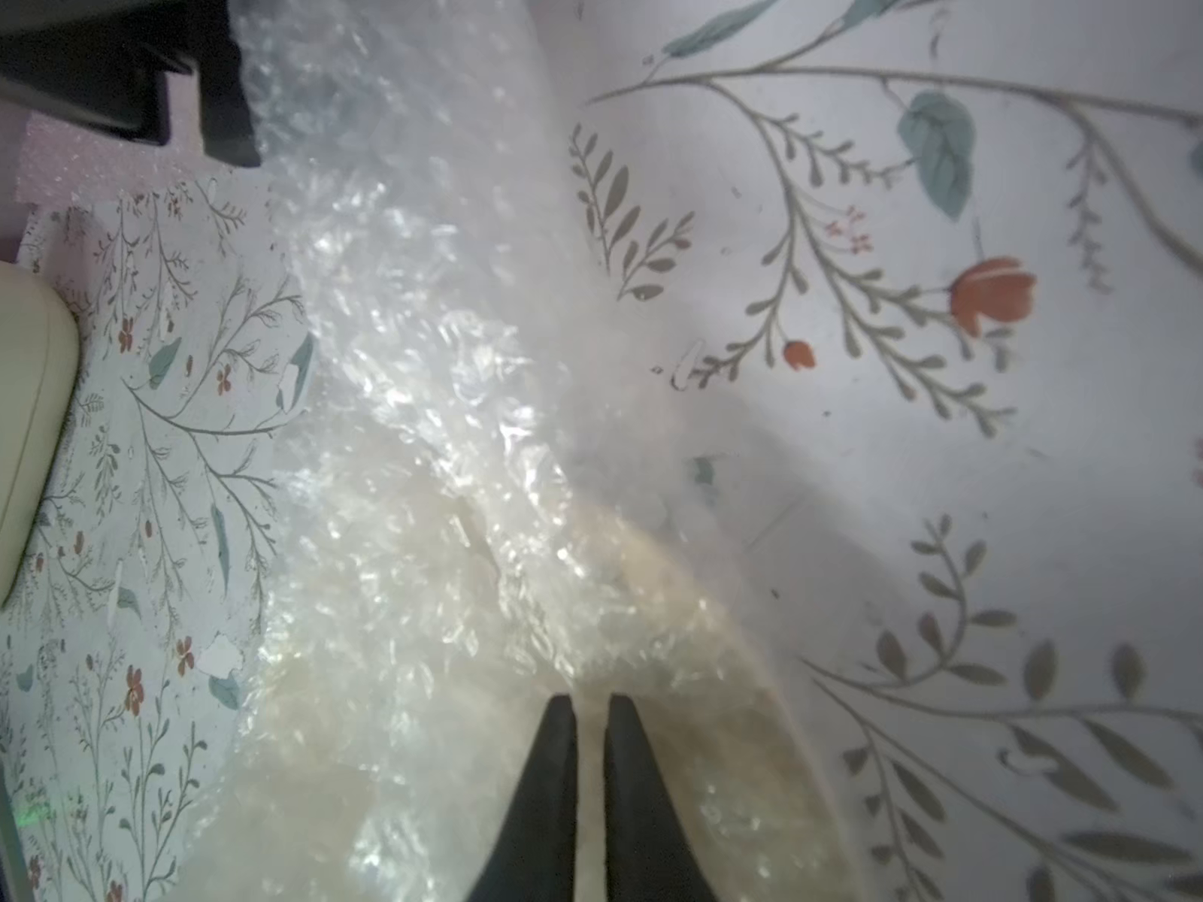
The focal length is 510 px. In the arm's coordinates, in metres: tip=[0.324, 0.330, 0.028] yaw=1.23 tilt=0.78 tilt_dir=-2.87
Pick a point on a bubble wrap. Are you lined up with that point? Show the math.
Bubble wrap: at (509, 561)
Where the gripper would land if lowered straight down: (630, 704)
Error right in the picture ≈ -0.028 m
Error up in the picture ≈ 0.027 m
Picture right, in the arm's axes = (cos(yaw), sin(yaw)) = (cos(1.23), sin(1.23)) = (0.334, 0.942)
Picture up, in the arm's axes = (-sin(yaw), cos(yaw)) = (-0.942, 0.334)
Move = error right * picture right + error up * picture up = -0.028 * (0.334, 0.942) + 0.027 * (-0.942, 0.334) = (-0.035, -0.017) m
New position = tip + move = (0.324, 0.330) + (-0.035, -0.017) = (0.289, 0.313) m
Length of the move = sqrt((-0.035)^2 + (-0.017)^2) = 0.039 m
Lined up (within 0.02 m)? 0.039 >= 0.02, so no
